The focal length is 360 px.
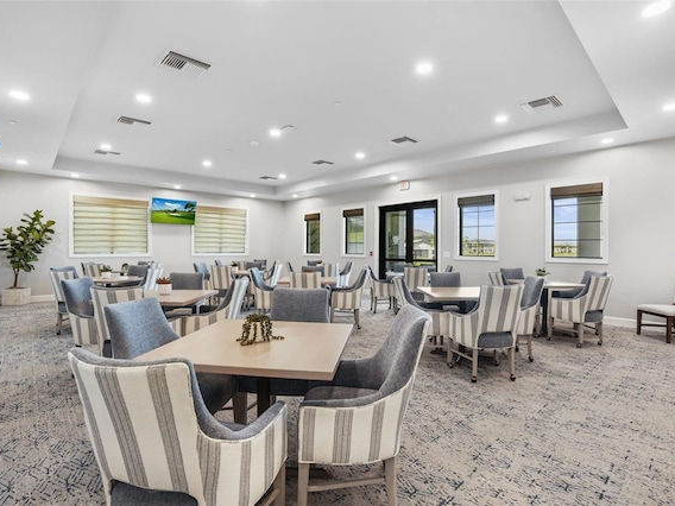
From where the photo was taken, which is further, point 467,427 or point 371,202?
point 371,202

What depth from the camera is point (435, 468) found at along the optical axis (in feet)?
6.80

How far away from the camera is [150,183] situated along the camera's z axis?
364 inches

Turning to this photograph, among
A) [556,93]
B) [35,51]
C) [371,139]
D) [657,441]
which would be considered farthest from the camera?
[371,139]

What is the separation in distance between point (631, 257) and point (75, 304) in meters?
7.47

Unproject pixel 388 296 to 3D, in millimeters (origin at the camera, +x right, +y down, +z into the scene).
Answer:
(978, 836, 6982)

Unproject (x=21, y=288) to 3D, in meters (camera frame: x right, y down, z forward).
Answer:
(-6.74, 0.75, 7.90)

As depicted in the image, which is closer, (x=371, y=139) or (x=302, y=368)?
(x=302, y=368)

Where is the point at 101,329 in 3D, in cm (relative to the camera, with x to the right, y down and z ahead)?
(-211, 69, 330)

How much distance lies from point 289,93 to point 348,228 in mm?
5990

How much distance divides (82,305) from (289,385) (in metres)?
3.02

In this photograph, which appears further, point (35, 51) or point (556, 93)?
point (556, 93)

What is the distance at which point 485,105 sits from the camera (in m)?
4.77

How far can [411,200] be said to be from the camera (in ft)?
28.0

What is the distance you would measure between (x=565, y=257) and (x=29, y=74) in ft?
25.1

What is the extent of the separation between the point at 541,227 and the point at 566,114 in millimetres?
2048

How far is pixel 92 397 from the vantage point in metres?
1.07

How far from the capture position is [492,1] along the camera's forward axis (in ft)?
9.13

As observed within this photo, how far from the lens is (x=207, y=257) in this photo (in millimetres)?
10594

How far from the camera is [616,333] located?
17.1 feet

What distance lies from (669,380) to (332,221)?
815 cm

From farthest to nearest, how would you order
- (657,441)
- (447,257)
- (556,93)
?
(447,257), (556,93), (657,441)

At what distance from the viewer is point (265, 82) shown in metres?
4.21
